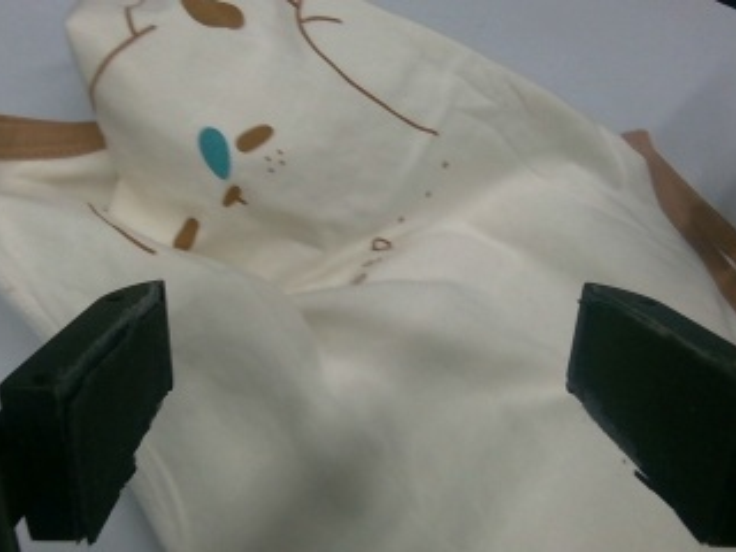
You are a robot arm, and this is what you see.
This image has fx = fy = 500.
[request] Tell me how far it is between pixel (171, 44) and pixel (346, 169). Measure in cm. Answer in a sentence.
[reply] Between pixel (171, 44) and pixel (346, 169), the distance is 6.9 cm.
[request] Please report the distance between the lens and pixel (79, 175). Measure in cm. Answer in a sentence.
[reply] Pixel (79, 175) sits 16.9 cm from the camera.
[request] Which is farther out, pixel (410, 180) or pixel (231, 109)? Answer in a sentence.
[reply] Given pixel (410, 180) and pixel (231, 109), the farther one from the lens is pixel (410, 180).
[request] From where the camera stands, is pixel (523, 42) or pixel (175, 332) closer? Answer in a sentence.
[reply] Looking at pixel (523, 42) and pixel (175, 332), the camera sits closer to pixel (175, 332).
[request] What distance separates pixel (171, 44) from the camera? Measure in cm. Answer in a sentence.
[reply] In this image, the depth of pixel (171, 44) is roughly 15.1 cm.
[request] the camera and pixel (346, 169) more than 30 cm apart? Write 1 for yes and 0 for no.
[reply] 0
